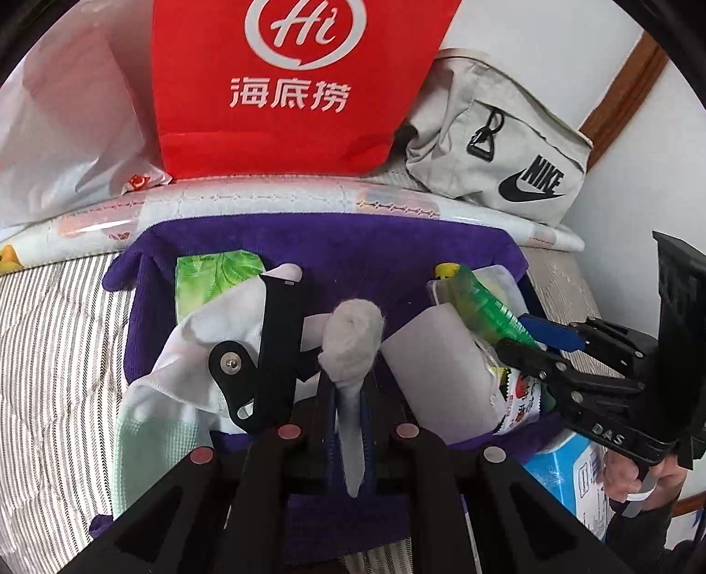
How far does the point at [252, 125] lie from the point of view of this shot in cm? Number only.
19.9
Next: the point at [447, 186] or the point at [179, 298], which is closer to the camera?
point at [179, 298]
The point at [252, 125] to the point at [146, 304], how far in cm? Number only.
16.6
